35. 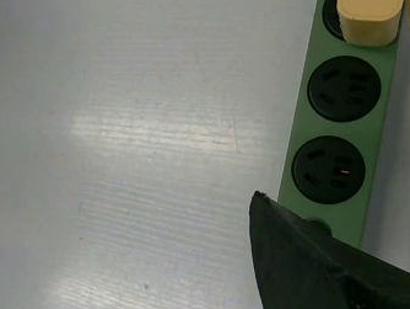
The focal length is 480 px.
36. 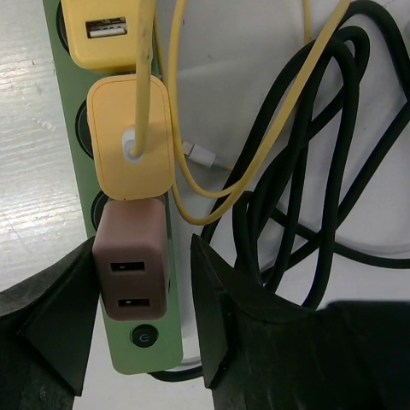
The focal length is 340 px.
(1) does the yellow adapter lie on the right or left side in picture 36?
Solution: left
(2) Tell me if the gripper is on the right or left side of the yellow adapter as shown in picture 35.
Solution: left
